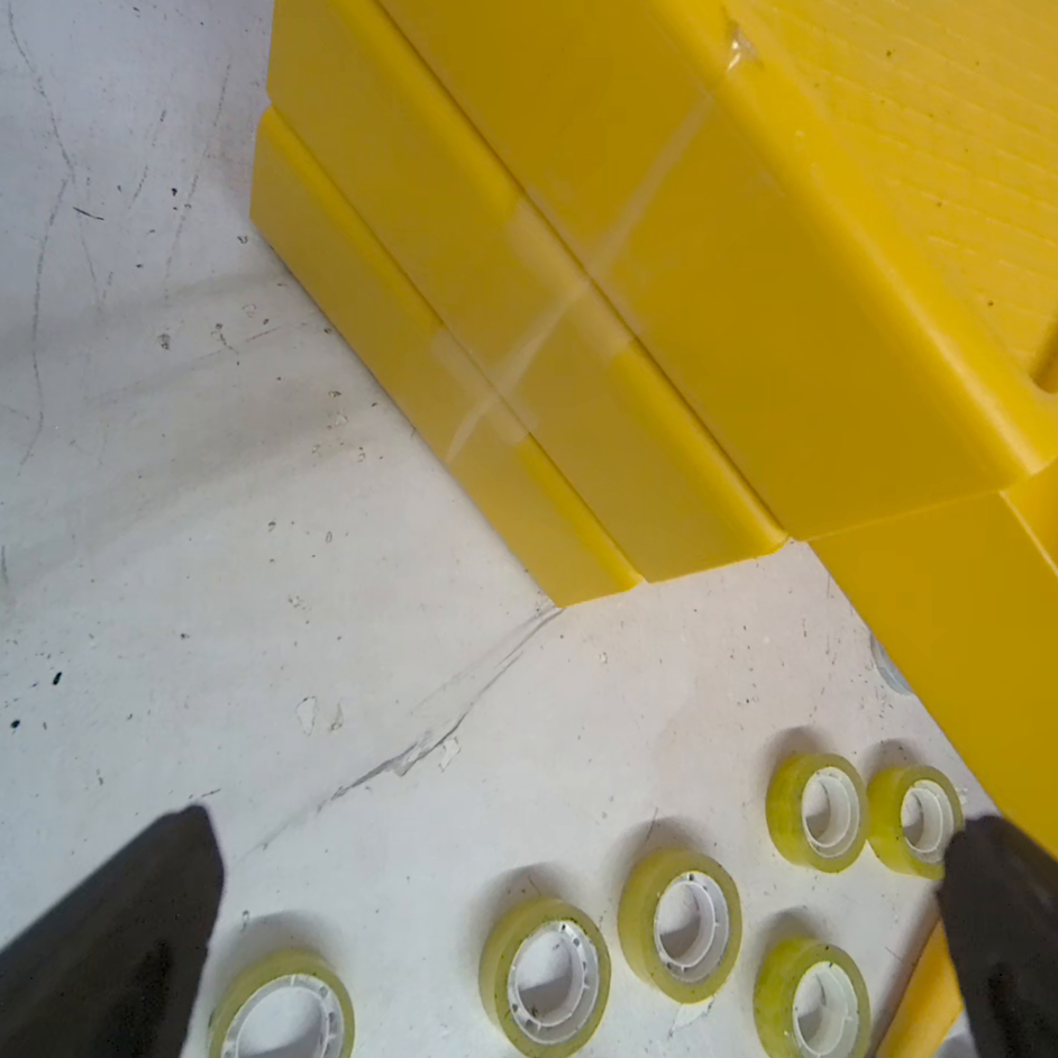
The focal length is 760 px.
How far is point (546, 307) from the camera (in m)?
0.211
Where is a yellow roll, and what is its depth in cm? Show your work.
Position in the image: (687, 956)
Edges: (623, 892), (738, 954)
Span in the image = √((738 - 623)² + (954 - 892)²) = 131 px
True span ≈ 5.3 cm
Depth = focal length · true span / span in the image = 760 · 5.3 / 131 = 30.7 cm
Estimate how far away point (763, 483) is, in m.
0.194
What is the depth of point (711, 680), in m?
0.358
